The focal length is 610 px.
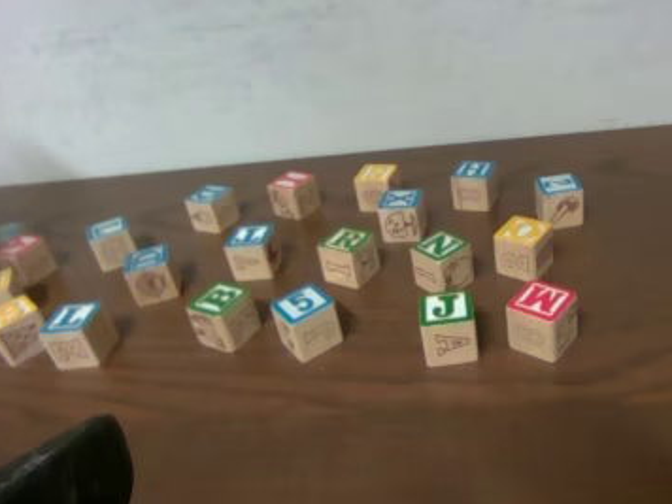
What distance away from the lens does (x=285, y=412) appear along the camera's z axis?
1.126ft

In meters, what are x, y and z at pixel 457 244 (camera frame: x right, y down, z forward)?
(0.079, -0.005, 0.390)

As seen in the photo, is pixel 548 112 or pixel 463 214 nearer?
pixel 463 214

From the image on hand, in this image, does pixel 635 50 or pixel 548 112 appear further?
pixel 548 112

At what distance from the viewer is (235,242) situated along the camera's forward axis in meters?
0.451

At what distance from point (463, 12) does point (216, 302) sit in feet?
1.107

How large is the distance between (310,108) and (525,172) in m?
0.223

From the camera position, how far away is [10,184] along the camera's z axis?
2.416ft

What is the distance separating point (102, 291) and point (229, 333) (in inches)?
6.20

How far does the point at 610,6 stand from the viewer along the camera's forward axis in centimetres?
50.2

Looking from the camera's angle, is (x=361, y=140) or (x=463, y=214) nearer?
(x=463, y=214)

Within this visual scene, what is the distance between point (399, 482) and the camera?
0.939 ft

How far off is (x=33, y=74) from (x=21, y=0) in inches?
2.79

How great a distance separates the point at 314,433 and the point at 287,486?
3.2 cm

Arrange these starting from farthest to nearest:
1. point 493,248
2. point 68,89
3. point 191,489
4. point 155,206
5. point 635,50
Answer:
point 68,89 > point 155,206 > point 635,50 > point 493,248 > point 191,489

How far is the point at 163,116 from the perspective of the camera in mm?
650

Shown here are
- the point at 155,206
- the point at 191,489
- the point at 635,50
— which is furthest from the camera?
the point at 155,206

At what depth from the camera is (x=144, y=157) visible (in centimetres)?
68.1

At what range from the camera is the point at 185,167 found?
677 mm

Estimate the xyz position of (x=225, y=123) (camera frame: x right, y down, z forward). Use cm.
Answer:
(-10.8, -13.0, 63.9)

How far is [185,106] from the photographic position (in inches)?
25.11

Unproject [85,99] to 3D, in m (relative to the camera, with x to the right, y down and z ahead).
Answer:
(-0.249, -0.155, 0.657)

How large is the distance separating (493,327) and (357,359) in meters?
0.083
